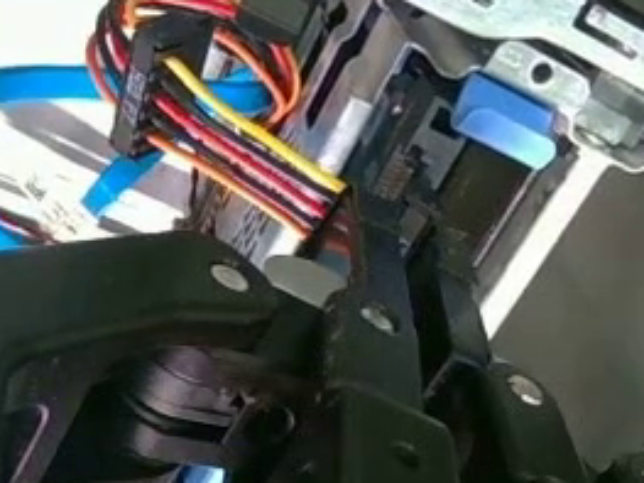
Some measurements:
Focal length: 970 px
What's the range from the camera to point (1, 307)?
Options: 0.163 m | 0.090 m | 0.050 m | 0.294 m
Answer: 0.090 m
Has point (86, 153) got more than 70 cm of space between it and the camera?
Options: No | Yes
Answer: No
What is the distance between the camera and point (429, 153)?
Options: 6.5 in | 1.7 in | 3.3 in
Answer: 6.5 in
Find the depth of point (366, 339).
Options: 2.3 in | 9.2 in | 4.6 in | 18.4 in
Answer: 4.6 in
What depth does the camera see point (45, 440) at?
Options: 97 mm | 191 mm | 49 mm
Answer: 97 mm
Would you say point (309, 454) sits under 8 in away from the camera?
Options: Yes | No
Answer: Yes
